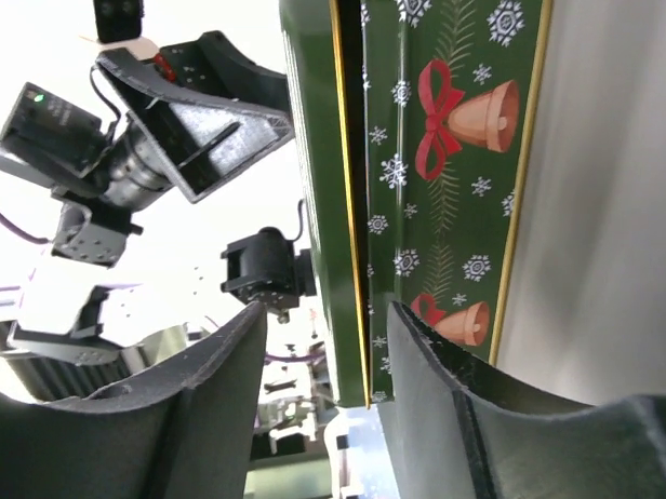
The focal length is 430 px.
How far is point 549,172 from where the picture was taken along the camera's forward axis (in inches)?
5.10

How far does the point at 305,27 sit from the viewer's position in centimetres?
11.6

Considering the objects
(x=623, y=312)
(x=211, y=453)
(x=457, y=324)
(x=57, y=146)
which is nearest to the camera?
(x=211, y=453)

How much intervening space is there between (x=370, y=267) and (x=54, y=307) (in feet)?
1.504

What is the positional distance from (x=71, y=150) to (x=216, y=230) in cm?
54.6

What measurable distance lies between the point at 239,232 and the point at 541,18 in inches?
30.81

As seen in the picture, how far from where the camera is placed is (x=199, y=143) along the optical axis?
0.261m

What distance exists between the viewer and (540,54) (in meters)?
0.125

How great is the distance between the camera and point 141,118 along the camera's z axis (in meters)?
0.250

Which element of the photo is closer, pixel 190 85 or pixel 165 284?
pixel 190 85

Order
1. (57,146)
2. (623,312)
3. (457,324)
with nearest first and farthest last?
(623,312) < (457,324) < (57,146)

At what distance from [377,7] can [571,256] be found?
9.0 cm

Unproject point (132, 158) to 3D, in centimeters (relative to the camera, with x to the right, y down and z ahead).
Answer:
(-14.8, -6.7, 31.2)

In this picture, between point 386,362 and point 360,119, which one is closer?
point 360,119

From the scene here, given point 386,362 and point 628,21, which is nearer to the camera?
point 628,21

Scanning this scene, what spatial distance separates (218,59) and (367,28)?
0.782 feet

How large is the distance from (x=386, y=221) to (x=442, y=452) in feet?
0.274

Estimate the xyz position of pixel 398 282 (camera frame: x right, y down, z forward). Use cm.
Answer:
(2.4, 1.2, 15.5)

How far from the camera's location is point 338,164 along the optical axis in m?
0.134

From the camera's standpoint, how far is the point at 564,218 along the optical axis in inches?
4.92

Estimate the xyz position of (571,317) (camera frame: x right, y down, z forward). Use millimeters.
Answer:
(72, 20, 127)

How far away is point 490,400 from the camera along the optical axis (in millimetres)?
66

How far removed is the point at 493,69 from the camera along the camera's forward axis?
0.125m
